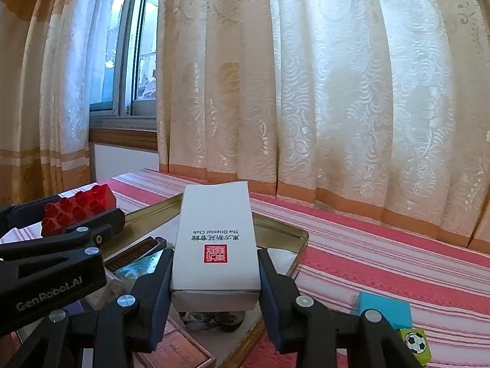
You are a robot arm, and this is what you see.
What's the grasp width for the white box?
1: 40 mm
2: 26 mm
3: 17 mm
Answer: 1
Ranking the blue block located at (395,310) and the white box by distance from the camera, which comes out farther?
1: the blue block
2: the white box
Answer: 1
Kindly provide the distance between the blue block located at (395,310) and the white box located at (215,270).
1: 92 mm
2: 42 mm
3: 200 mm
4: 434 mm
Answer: 3
